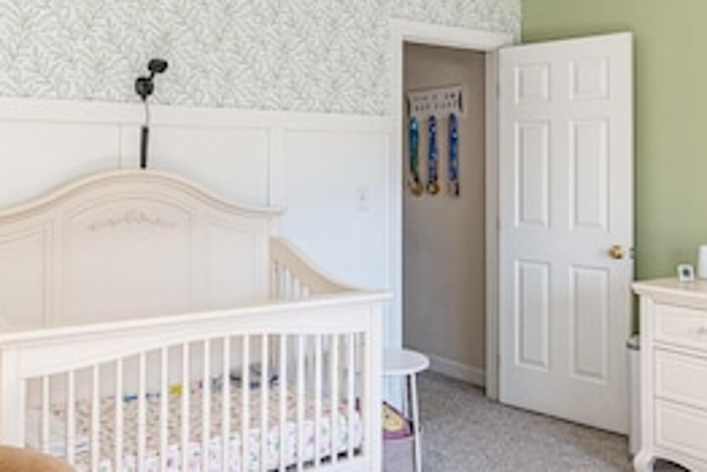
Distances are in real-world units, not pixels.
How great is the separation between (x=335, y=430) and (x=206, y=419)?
21.0 inches

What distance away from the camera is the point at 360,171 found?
4261mm

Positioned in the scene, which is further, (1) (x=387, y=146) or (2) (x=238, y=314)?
(1) (x=387, y=146)

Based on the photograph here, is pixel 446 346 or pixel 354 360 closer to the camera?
pixel 354 360

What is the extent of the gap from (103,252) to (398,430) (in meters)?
1.40

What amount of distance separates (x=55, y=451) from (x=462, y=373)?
3.18m

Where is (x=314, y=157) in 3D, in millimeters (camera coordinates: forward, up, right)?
(4089, 387, -197)

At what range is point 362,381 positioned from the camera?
10.4 feet

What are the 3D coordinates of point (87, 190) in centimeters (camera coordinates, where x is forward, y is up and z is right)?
(324, 18, -104)

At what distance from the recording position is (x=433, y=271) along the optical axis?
560 cm

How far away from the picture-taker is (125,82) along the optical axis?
341 centimetres

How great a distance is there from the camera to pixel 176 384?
3443 millimetres

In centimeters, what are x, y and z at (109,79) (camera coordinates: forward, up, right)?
(337, 64, -101)

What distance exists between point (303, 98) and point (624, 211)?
1661 mm

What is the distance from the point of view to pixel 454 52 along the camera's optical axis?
17.3 ft

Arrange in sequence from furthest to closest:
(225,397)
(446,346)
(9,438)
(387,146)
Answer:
(446,346), (387,146), (225,397), (9,438)

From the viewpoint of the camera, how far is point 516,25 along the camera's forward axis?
4830mm

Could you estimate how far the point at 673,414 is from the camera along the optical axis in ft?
11.7

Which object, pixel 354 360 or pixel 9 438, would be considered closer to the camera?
pixel 9 438

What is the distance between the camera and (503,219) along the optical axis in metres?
4.75

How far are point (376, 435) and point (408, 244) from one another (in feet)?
8.76

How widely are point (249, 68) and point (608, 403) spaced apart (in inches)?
93.4

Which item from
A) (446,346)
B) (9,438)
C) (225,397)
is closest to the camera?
(9,438)
